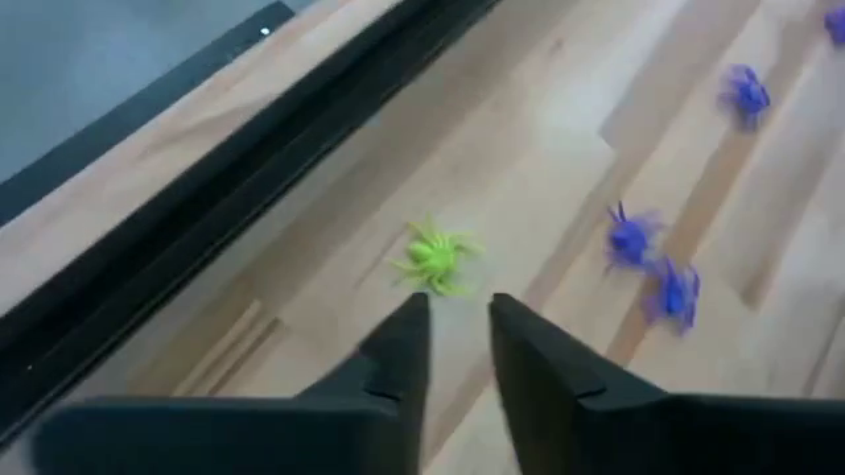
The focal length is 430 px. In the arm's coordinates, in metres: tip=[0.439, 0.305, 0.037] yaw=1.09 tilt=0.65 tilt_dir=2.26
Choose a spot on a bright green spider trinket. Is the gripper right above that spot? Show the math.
Bright green spider trinket: at (436, 257)
Going straight down, the gripper lands at: (421, 323)
Error right in the image ~ 0.005 m
Error up in the image ~ 0.023 m
Image right, in the arm's axes = (cos(yaw), sin(yaw)) = (cos(1.09), sin(1.09)) = (0.462, 0.887)
Image up, in the arm's axes = (-sin(yaw), cos(yaw)) = (-0.887, 0.462)
Move = error right * image right + error up * image up = 0.005 * (0.462, 0.887) + 0.023 * (-0.887, 0.462) = (-0.018, 0.015) m
Target = tip + move = (0.439, 0.305) + (-0.018, 0.015) = (0.421, 0.320) m
Distance to move = sqrt((-0.018)**2 + 0.015**2) = 0.023 m
Lined up (within 0.02 m)? 0.023 >= 0.02, so no
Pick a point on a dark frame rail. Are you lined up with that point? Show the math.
Dark frame rail: at (266, 173)
Going straight down, the gripper lands at: (421, 323)
Error right in the image ~ -0.053 m
Error up in the image ~ 0.043 m
Image right, in the arm's axes = (cos(yaw), sin(yaw)) = (cos(1.09), sin(1.09)) = (0.462, 0.887)
Image up, in the arm's axes = (-sin(yaw), cos(yaw)) = (-0.887, 0.462)
Move = error right * image right + error up * image up = -0.053 * (0.462, 0.887) + 0.043 * (-0.887, 0.462) = (-0.063, -0.027) m
Target = tip + move = (0.439, 0.305) + (-0.063, -0.027) = (0.376, 0.278) m
Distance to move = sqrt((-0.063)**2 + (-0.027)**2) = 0.069 m
Lined up (within 0.02 m)? 0.069 >= 0.02, so no
